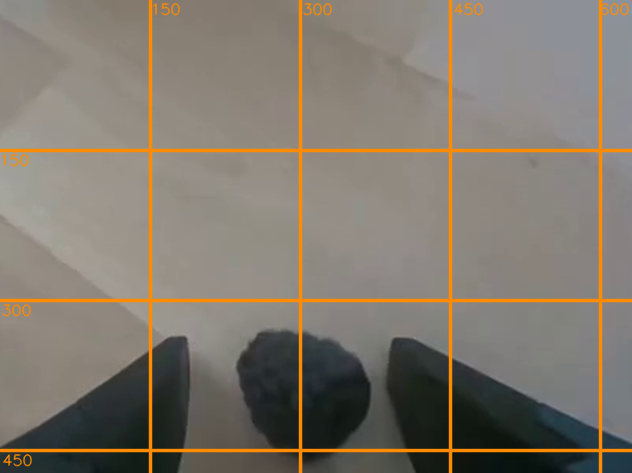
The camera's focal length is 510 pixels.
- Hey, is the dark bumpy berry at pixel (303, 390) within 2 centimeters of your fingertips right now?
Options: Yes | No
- Yes
